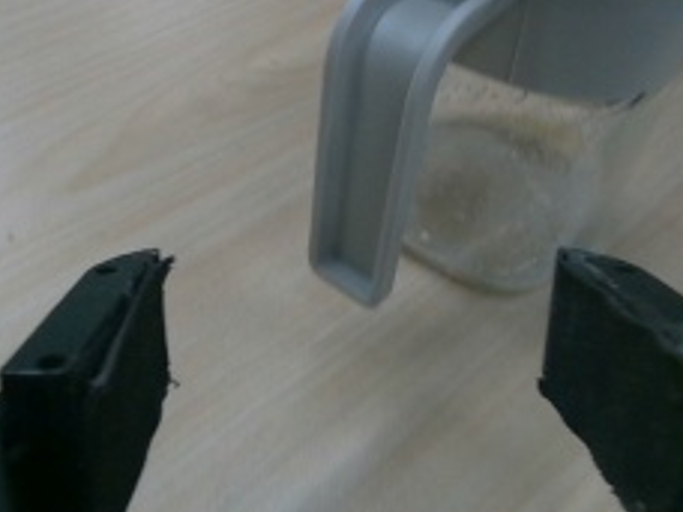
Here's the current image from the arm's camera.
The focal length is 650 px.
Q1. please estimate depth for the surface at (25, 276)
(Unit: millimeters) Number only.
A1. 188

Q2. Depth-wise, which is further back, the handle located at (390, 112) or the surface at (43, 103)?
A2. surface at (43, 103)

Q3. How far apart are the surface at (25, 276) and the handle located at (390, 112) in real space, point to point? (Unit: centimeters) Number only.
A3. 13

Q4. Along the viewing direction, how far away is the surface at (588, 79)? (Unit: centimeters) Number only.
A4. 13

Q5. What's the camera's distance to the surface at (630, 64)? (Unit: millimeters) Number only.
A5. 129

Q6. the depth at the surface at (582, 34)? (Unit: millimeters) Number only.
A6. 124

